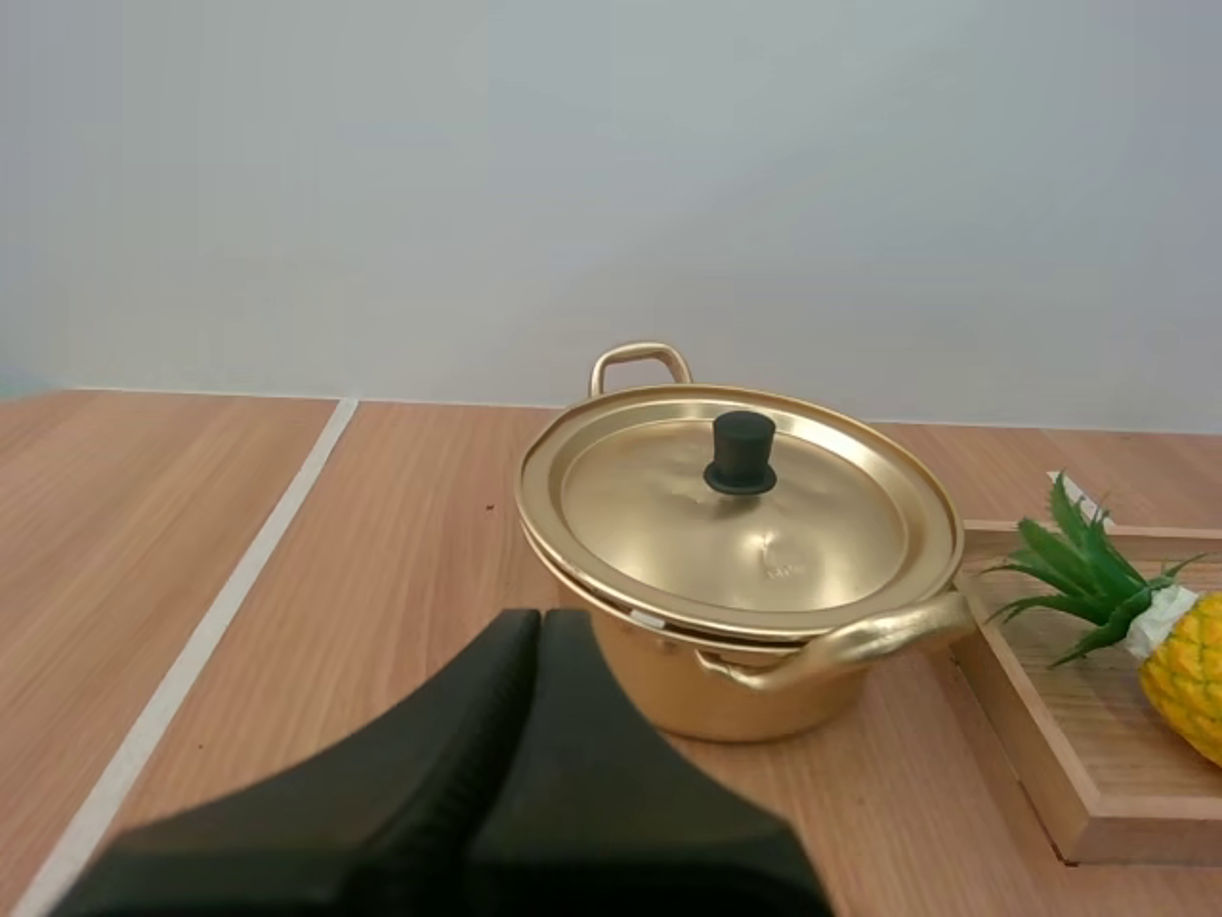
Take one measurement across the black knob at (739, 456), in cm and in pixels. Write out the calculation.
Physical span ≈ 3.2 cm
Edges: (739, 411), (739, 495)
Apparent span = 495 − 411 = 84 px
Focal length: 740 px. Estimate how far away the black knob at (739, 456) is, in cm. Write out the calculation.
Depth = focal length × physical span / apparent span = 740 × 3.2 / 84 = 28.2 cm
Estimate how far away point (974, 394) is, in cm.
49.8
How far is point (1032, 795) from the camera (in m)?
0.258
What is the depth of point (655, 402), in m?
0.343
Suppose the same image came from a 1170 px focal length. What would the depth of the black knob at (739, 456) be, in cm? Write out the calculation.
Depth = focal length × physical span / apparent span = 1170 × 3.2 / 84 = 44.6 cm
